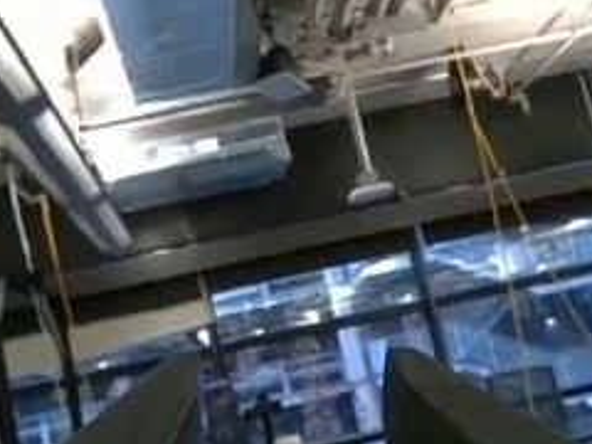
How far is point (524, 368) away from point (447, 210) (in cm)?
110.3

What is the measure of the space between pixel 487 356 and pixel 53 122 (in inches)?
131.16

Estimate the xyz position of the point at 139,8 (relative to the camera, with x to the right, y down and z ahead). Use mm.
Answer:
(-505, -683, 2576)

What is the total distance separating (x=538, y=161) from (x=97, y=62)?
308.7cm

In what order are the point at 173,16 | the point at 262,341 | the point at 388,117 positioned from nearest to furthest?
the point at 173,16 < the point at 262,341 < the point at 388,117

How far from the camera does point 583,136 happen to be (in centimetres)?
544.6

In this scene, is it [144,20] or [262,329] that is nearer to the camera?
[144,20]

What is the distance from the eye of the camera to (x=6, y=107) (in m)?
2.31

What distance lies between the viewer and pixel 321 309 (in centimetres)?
515.6

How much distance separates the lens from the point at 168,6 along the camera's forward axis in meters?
2.59

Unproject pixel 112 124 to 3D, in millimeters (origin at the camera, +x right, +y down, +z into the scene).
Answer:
(-899, -475, 3890)

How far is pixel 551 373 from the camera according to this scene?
5025 millimetres

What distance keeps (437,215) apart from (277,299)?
1.18 meters

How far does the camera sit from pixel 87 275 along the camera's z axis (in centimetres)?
520.7

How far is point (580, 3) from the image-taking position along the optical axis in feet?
14.68

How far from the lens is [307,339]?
16.752 feet

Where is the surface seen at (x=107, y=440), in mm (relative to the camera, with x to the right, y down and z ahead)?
(-18, 21, 76)

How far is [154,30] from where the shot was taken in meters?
2.78

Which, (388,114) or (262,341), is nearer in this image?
(262,341)

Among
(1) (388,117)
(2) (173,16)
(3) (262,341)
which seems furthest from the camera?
(1) (388,117)

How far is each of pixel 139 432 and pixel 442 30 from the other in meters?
4.28

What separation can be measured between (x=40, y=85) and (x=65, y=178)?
0.93 m

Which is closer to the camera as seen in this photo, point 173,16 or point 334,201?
point 173,16
